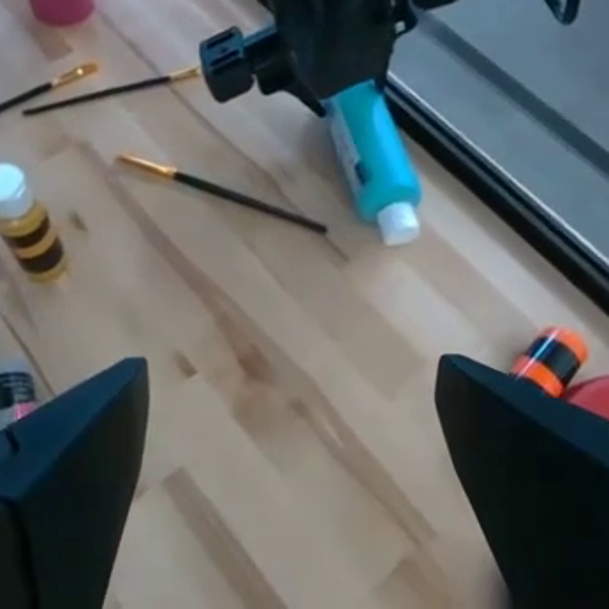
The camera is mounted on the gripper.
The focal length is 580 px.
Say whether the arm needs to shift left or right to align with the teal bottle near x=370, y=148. right
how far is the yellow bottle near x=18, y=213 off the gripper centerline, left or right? left 15.4 cm
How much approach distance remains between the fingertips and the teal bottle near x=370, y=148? 35.0 cm
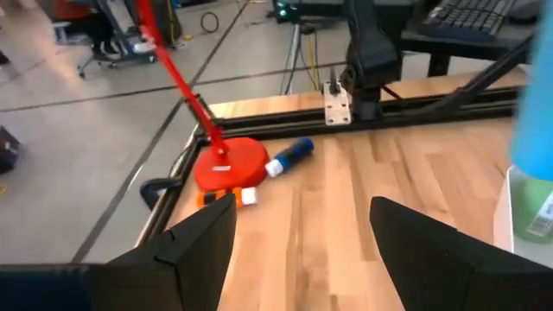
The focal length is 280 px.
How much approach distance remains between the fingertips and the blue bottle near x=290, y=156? 38.2 cm
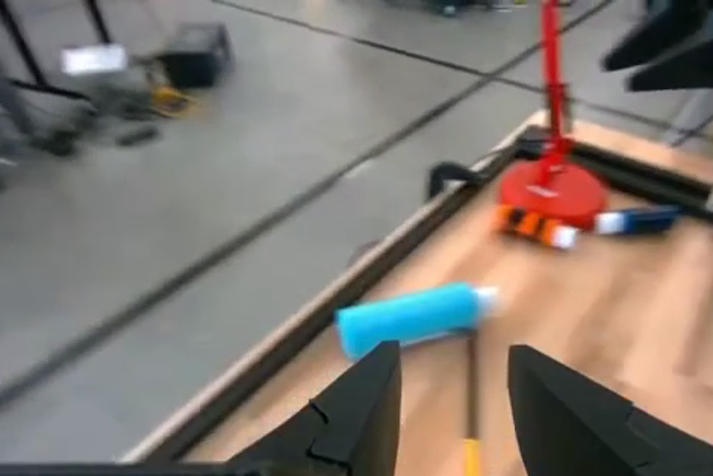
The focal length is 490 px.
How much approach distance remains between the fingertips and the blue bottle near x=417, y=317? 34.1 cm
